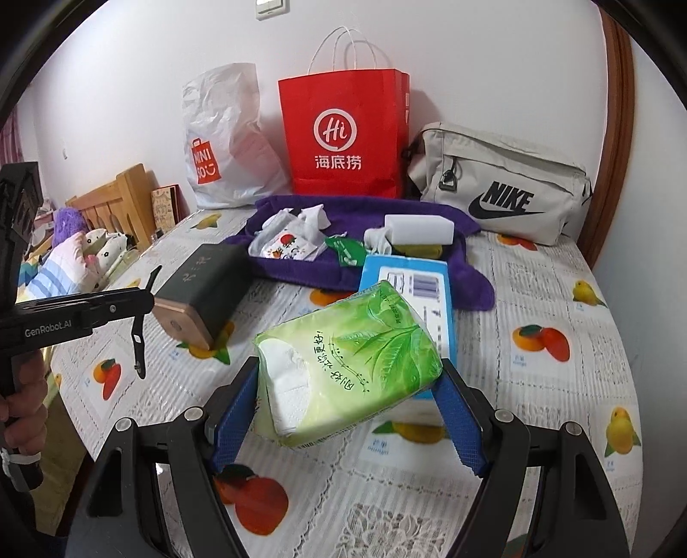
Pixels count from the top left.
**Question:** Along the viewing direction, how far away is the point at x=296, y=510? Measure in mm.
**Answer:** 147 millimetres

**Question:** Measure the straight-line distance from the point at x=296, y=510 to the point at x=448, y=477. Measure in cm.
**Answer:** 12.1 centimetres

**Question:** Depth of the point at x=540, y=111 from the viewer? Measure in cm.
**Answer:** 34.7 centimetres

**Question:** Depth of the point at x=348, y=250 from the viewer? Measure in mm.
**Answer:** 336 millimetres

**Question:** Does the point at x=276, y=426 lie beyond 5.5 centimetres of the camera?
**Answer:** yes

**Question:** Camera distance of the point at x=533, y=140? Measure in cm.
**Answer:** 39.6 centimetres

